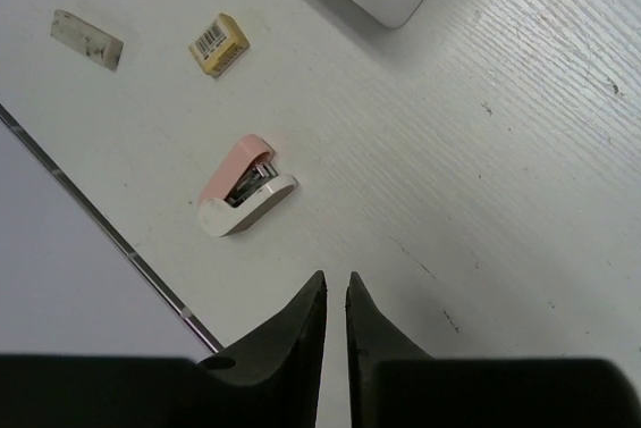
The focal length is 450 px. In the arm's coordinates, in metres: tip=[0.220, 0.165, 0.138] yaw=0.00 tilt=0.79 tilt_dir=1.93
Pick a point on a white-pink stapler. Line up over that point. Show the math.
White-pink stapler: pixel (245, 187)
Where the gripper would land: (415, 227)
Gap right in the image ≈ -0.104 m
Gap up in the image ≈ 0.022 m
Image right, in the arm's axes = (cos(yaw), sin(yaw)) = (cos(0.00), sin(0.00)) = (1.000, 0.000)
Image up, in the arm's axes = (-sin(yaw), cos(yaw)) = (0.000, 1.000)
Move = gap right × image right + gap up × image up = -0.104 × (1.000, 0.000) + 0.022 × (0.000, 1.000) = (-0.104, 0.022) m
Goal = tip + move = (0.220, 0.165) + (-0.104, 0.022) = (0.116, 0.187) m
Distance to move = √((-0.104)² + 0.022²) = 0.106 m
Lined up before the move (within 0.02 m)? 0.106 ≥ 0.02, so no
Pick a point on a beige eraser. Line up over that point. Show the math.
Beige eraser: pixel (72, 31)
Where the gripper would land: (415, 227)
Gap right in the image ≈ -0.247 m
Gap up in the image ≈ 0.129 m
Image right, in the arm's axes = (cos(yaw), sin(yaw)) = (cos(0.00), sin(0.00)) = (1.000, 0.000)
Image up, in the arm's axes = (-sin(yaw), cos(yaw)) = (0.000, 1.000)
Move = gap right × image right + gap up × image up = -0.247 × (1.000, 0.000) + 0.129 × (0.000, 1.000) = (-0.247, 0.129) m
Goal = tip + move = (0.220, 0.165) + (-0.247, 0.129) = (-0.027, 0.294) m
Distance to move = √((-0.247)² + 0.129²) = 0.279 m
Lined up before the move (within 0.02 m)? 0.279 ≥ 0.02, so no
